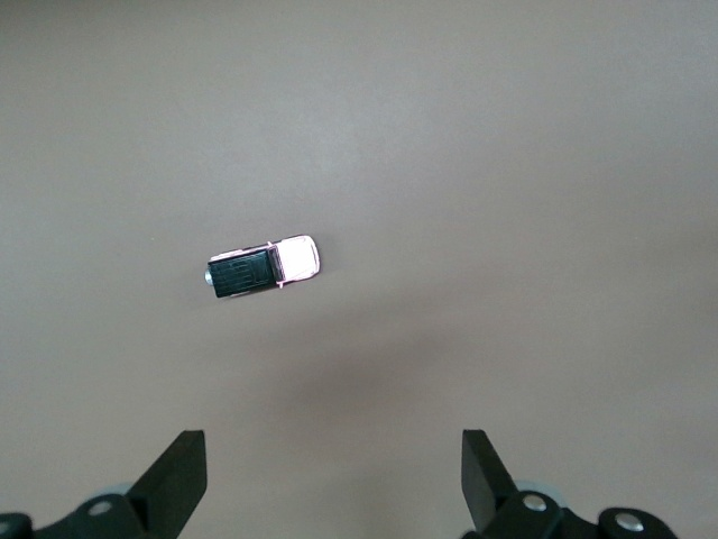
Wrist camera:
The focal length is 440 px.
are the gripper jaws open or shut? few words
open, holding nothing

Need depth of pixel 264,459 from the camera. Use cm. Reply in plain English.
It's roughly 57.7cm from the lens.

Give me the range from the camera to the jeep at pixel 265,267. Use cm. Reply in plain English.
49.8cm from the camera.

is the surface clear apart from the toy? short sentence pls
Yes, there's nothing else on it.

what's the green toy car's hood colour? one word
Pink

